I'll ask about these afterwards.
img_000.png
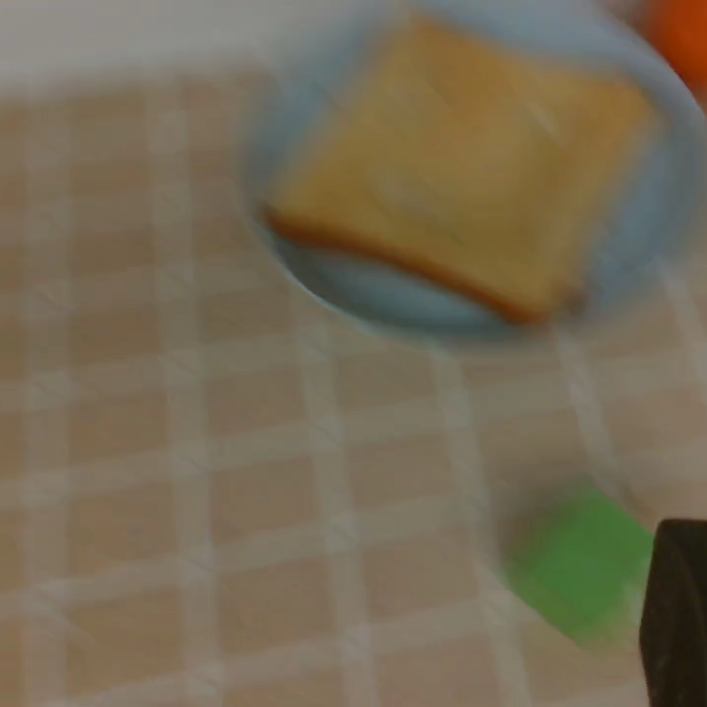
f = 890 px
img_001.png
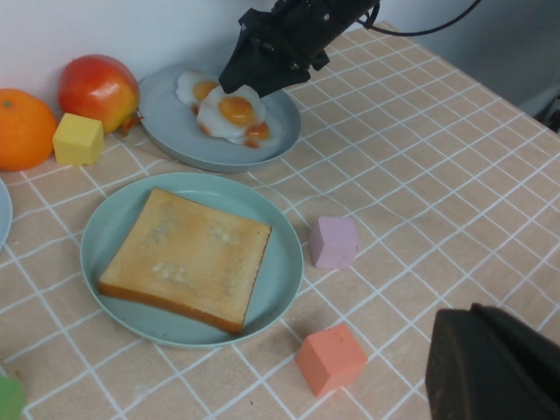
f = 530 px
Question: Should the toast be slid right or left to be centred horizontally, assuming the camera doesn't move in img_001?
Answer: right

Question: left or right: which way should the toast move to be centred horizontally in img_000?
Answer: left

